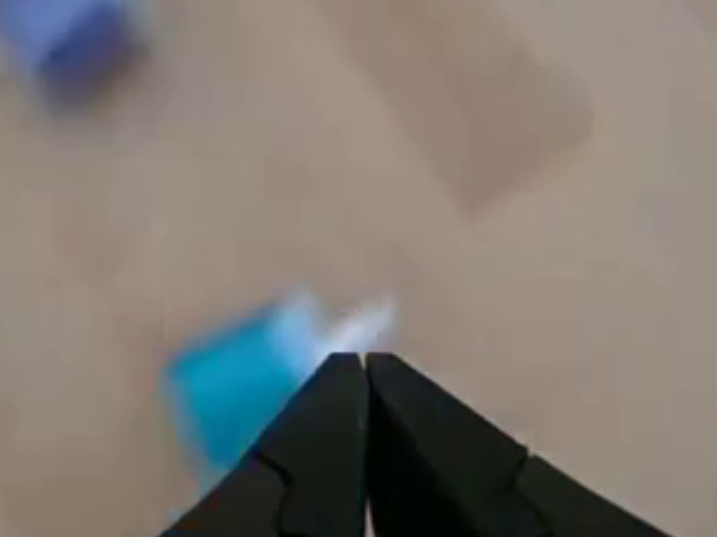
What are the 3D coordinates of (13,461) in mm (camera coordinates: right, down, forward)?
(-84, 47, 189)

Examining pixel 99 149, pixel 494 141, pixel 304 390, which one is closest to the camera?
pixel 304 390

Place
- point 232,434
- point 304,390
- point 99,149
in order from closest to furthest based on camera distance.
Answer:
point 304,390 < point 232,434 < point 99,149

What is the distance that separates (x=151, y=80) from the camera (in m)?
0.22

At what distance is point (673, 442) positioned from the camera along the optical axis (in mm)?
218

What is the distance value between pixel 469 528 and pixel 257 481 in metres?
0.02

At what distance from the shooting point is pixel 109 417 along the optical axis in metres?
0.20

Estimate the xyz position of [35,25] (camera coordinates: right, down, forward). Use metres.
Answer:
(-0.081, -0.061, 0.192)

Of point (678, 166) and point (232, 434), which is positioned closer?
point (232, 434)

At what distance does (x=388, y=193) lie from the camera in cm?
22.1

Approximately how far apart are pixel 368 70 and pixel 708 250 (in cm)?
10.8

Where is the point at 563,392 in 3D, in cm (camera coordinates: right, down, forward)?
(5.3, 3.2, 21.6)

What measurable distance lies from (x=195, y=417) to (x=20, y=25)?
0.348ft

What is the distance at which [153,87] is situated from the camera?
0.22 meters

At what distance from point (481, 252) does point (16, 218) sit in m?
0.12

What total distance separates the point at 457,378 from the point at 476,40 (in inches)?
3.88

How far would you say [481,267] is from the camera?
8.68 inches

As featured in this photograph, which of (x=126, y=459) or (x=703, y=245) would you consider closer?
(x=126, y=459)

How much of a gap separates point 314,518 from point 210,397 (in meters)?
0.12

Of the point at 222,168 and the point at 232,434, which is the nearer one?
the point at 232,434

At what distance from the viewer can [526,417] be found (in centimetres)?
21.3

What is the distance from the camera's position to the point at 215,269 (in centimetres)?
20.8

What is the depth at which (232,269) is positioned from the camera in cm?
20.9
